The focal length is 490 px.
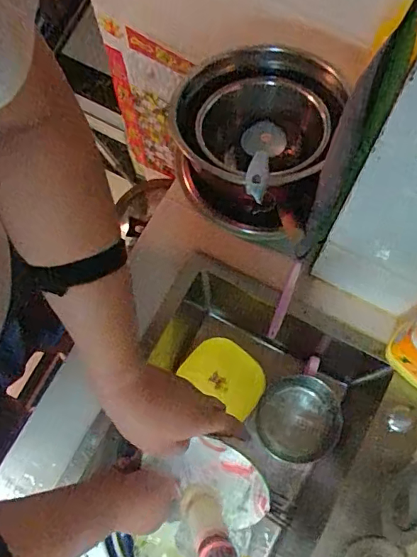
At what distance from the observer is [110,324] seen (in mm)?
457

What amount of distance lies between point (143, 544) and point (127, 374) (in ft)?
1.439

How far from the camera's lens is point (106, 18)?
3.263 feet

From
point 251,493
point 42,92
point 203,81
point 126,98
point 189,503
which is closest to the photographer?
point 42,92

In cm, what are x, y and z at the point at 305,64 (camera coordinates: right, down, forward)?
(13.0, -28.5, 67.4)

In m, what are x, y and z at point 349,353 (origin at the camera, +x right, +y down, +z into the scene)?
(0.264, 0.139, 0.901)

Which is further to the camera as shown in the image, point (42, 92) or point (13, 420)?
point (13, 420)

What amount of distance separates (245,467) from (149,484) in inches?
4.23

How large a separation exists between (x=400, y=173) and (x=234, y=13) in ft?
1.541

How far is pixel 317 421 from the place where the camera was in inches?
31.63

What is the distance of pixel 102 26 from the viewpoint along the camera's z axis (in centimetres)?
103.1

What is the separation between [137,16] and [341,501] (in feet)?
2.871

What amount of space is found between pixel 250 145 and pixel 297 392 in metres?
0.409

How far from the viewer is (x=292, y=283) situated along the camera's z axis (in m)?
0.715

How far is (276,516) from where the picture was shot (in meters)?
0.775

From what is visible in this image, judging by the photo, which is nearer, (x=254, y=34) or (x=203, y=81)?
(x=203, y=81)

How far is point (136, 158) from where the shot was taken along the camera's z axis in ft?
4.769

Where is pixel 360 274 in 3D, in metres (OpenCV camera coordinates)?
(0.202, -0.004, 0.646)

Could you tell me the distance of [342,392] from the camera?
807 millimetres

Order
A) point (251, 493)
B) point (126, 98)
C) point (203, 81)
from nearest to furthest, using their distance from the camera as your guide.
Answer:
point (251, 493), point (203, 81), point (126, 98)

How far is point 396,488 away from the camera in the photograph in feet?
2.033

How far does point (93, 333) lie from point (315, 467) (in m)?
0.498

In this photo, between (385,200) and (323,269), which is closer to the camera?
(385,200)
